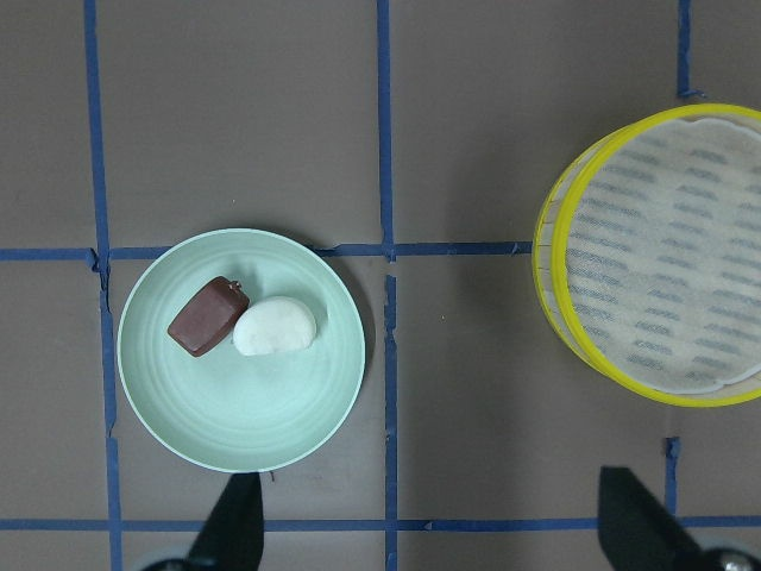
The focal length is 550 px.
Q1. If the gripper's shell got scuffed by the white bun at (275, 326), which side, right or left in the camera's view, would the scuff most likely be on?
A1. left

Q2. Would a leftward sideways sweep of the gripper, in the camera's view, be the direction that could clip the white bun at (275, 326)?
A2. yes

